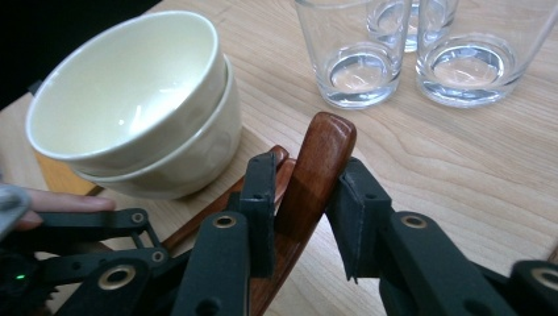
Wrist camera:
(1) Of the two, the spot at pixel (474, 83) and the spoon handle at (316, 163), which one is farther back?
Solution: the spot at pixel (474, 83)
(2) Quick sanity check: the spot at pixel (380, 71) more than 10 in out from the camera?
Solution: no
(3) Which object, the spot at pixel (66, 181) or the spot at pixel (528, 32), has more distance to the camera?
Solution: the spot at pixel (66, 181)
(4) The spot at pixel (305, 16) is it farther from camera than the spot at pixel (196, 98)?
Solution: yes
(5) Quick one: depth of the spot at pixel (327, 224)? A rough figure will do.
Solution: 7 in
